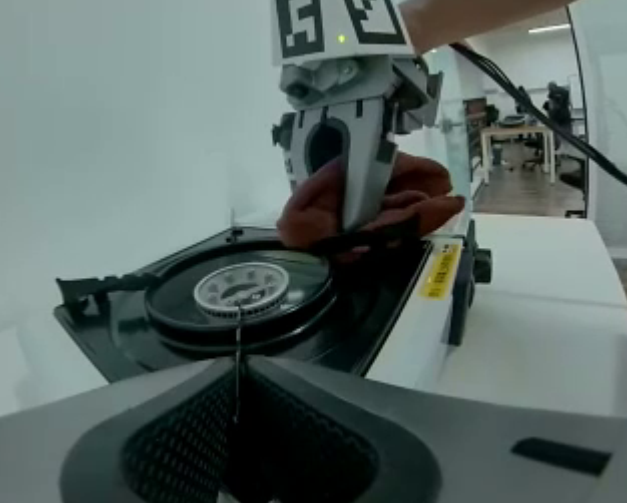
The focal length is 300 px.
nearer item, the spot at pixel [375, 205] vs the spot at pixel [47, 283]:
spot at pixel [375, 205]
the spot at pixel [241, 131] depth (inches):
23
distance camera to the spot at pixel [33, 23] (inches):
10
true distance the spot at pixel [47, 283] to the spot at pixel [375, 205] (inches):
18
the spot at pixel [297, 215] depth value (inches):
9
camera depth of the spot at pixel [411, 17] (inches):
9
